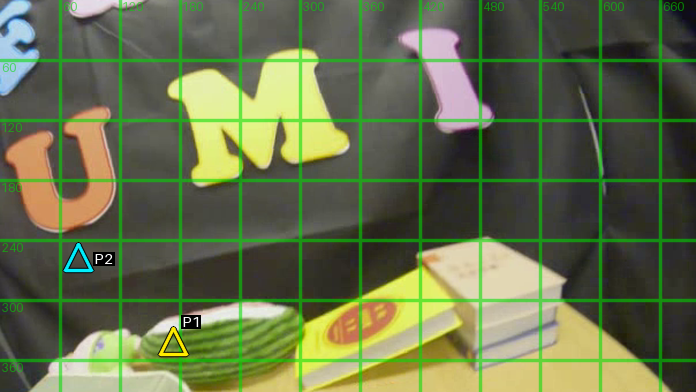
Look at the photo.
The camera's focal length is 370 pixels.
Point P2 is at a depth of 714 millimeters.
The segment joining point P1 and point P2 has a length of 439 millimeters.
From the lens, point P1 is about 505 millimeters away.
